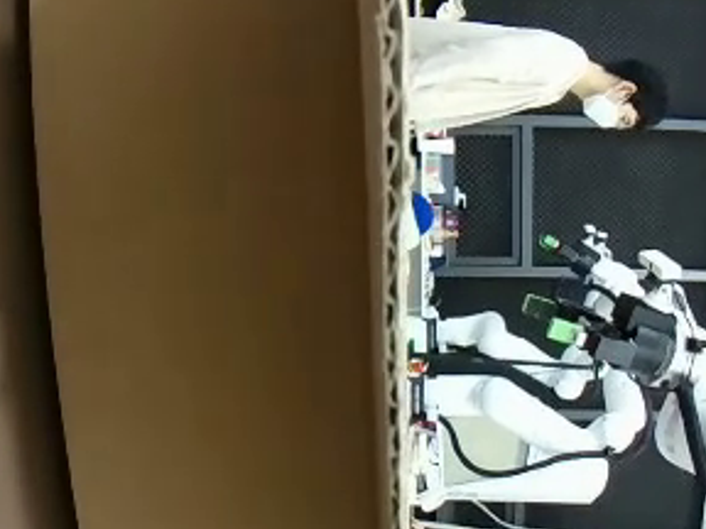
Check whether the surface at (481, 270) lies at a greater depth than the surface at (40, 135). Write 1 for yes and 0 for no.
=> 1
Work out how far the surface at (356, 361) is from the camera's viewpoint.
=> 0.20 metres
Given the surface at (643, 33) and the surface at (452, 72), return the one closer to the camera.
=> the surface at (452, 72)
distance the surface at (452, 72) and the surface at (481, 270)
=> 3.25 metres
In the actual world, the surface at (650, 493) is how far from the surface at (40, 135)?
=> 5.73 metres
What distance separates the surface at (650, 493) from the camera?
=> 5.37 metres
